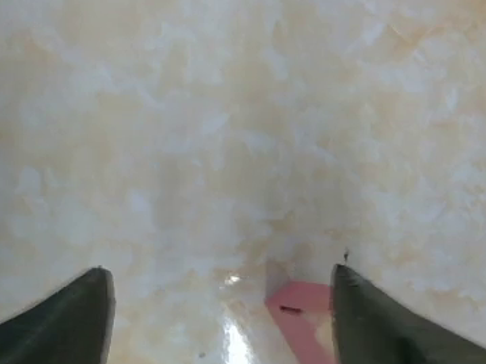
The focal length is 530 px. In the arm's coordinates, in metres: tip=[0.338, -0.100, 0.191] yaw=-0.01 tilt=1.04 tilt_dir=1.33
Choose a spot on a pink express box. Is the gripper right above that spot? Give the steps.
Pink express box: at (299, 306)
Spot straight below the gripper: (117, 281)
Offset right in the image ≈ 0.116 m
Offset up in the image ≈ -0.017 m
Image right, in the arm's axes = (cos(yaw), sin(yaw)) = (cos(-0.01), sin(-0.01)) = (1.000, -0.010)
Image up, in the arm's axes = (-sin(yaw), cos(yaw)) = (0.010, 1.000)
Move = offset right × image right + offset up × image up = 0.116 × (1.000, -0.010) + (-0.017) × (0.010, 1.000) = (0.116, -0.018) m
Target = tip + move = (0.338, -0.100) + (0.116, -0.018) = (0.454, -0.118) m
Distance to move = √(0.116² + (-0.018)²) = 0.117 m
Lined up (within 0.02 m)? 0.117 ≥ 0.02, so no
